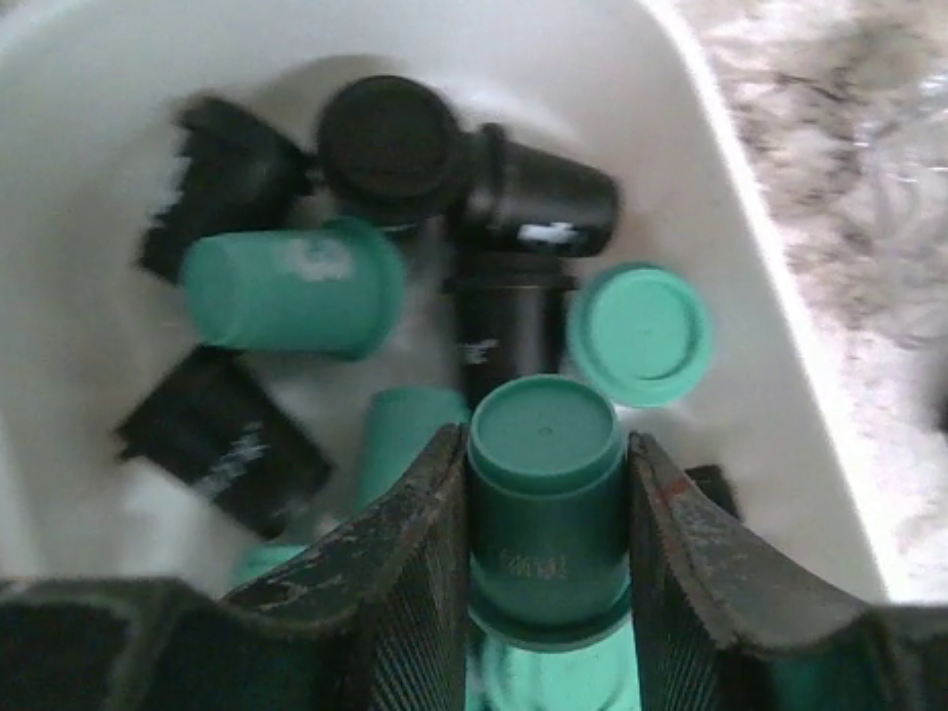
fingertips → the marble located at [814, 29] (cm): 20.7
